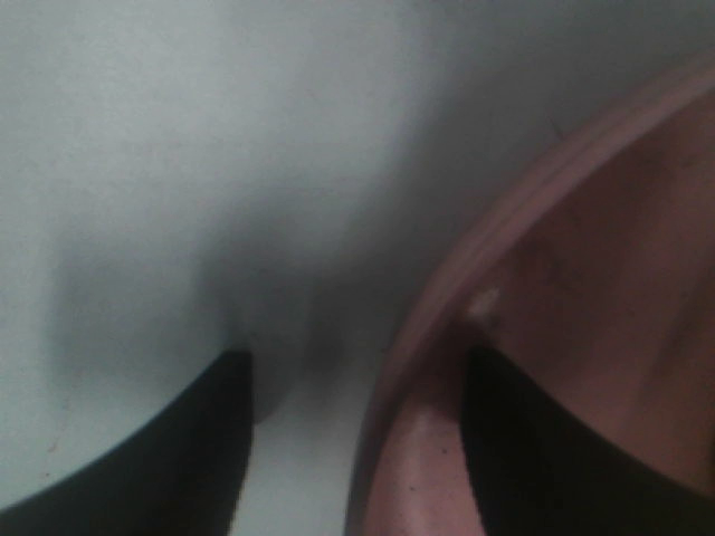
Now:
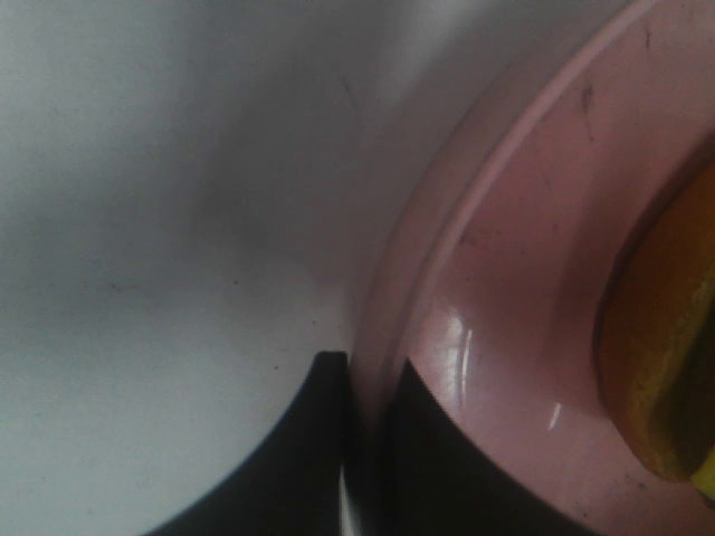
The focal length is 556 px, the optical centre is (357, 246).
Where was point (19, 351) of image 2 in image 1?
[157, 387]
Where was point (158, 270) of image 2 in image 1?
[304, 327]
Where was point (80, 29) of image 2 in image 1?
[258, 59]
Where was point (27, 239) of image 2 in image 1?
[178, 277]
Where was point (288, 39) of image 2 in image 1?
[495, 77]
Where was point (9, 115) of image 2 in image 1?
[175, 148]
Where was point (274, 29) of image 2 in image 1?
[478, 64]
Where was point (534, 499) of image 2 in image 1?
on the gripper
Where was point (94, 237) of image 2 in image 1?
[243, 283]
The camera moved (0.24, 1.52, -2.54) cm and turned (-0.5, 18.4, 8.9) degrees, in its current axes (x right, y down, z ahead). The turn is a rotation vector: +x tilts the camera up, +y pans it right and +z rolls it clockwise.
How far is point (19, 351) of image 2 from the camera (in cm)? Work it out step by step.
Match in image 1: (157, 387)
Lens distortion: small
Without the rotation = (157, 387) rotated by (0.5, -18.4, -8.9) degrees = (-47, 458)
Disparity in y = 458 - 351 = 107 px
Pixels from centre = 458 - 246 = 212 px
Depth = (focal length * move down - pixels from centre * move ahead) / disparity = (556 * 1.52 - 212 * (-2.54)) / 107 = (845.12 - (-538.48)) / 107 = 1383.6 / 107 = 12.9 cm
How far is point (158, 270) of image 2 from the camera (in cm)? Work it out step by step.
Match in image 1: (304, 327)
Lens distortion: small
Without the rotation = (304, 327) rotated by (0.5, -18.4, -8.9) degrees = (127, 351)
Disparity in y = 351 - 270 = 81 px
Pixels from centre = 351 - 246 = 105 px
Depth = (focal length * move down - pixels from centre * move ahead) / disparity = (556 * 1.52 - 105 * (-2.54)) / 81 = (845.12 - (-266.7)) / 81 = 1111.82 / 81 = 13.7 cm
